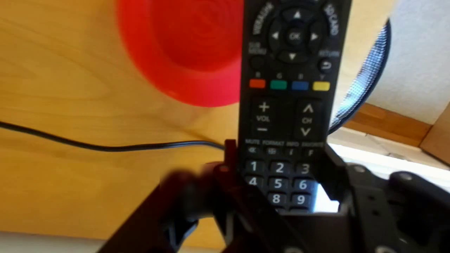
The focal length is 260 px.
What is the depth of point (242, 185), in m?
0.104
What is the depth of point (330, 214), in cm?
9.6
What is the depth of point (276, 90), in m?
0.131
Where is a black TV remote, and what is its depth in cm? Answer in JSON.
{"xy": [294, 28], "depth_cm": 11.9}
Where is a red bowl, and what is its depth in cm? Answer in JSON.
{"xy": [181, 33], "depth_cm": 21.1}
